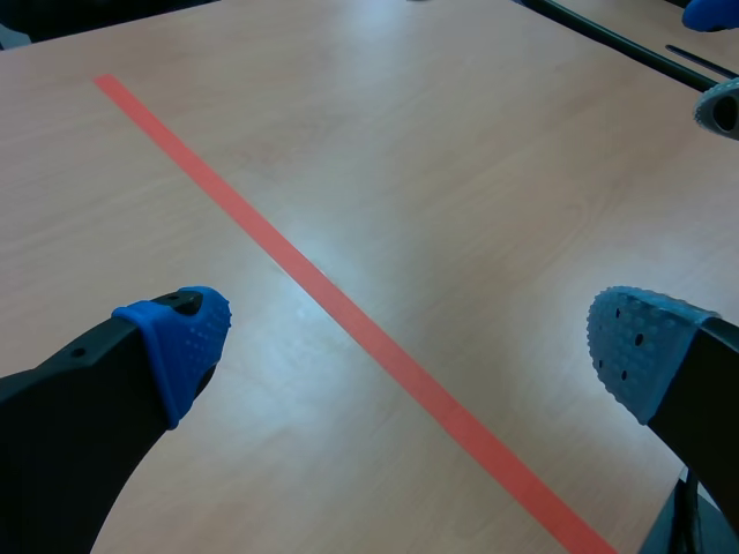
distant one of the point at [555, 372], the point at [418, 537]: point at [555, 372]
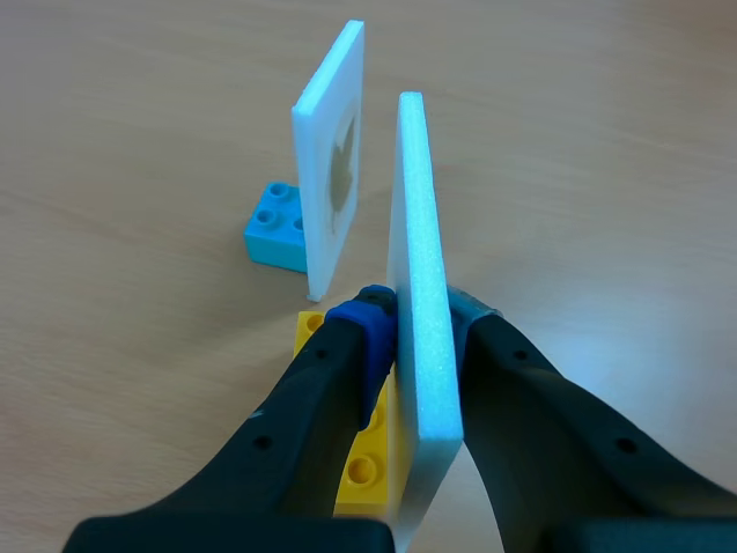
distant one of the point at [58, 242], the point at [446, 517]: point at [58, 242]
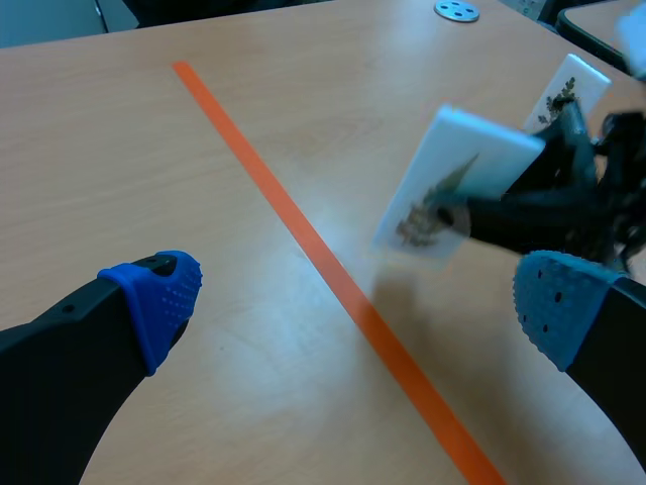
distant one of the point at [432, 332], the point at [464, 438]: point at [432, 332]
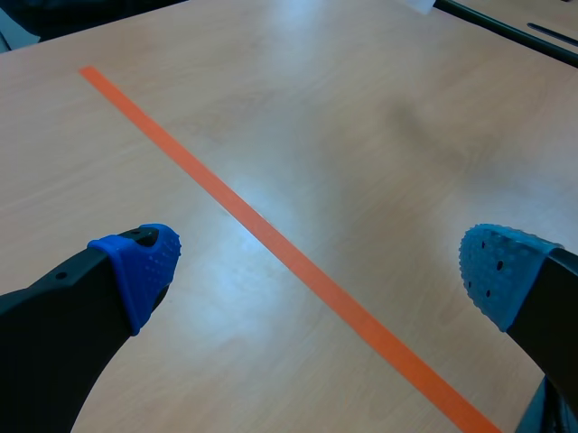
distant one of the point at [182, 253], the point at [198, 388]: point at [182, 253]
